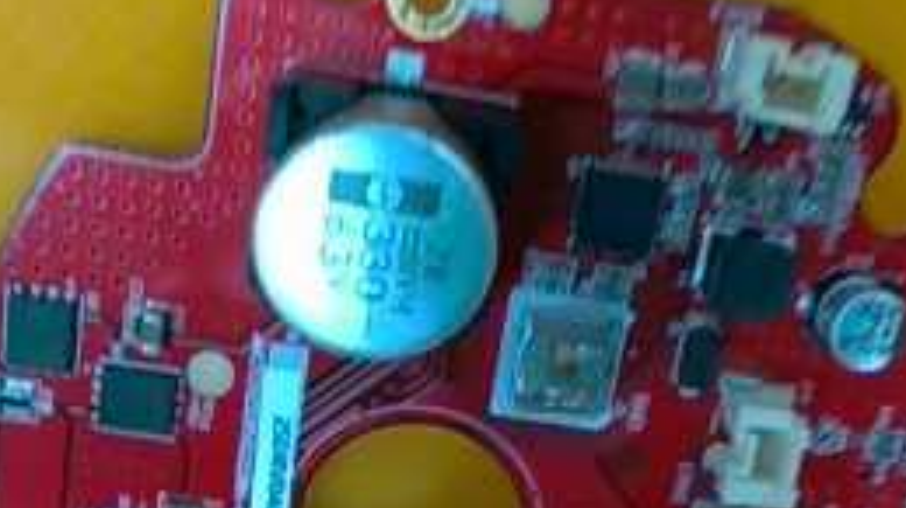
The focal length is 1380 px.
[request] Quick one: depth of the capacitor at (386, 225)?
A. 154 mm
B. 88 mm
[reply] B.
